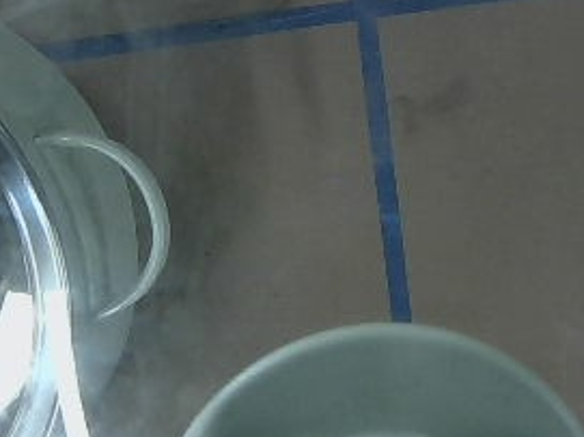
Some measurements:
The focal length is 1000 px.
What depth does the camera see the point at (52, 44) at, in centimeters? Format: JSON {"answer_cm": 40.5}
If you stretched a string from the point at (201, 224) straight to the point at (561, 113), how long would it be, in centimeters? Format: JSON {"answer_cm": 18.1}
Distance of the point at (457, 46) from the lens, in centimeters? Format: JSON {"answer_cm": 46.9}
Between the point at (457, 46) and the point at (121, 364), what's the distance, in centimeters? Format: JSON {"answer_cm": 21.3}
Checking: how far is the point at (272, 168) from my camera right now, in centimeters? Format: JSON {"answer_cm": 48.1}
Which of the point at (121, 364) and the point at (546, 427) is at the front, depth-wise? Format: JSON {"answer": "point at (546, 427)"}
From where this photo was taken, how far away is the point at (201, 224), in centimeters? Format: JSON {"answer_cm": 47.6}
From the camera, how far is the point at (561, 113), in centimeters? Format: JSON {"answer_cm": 47.6}
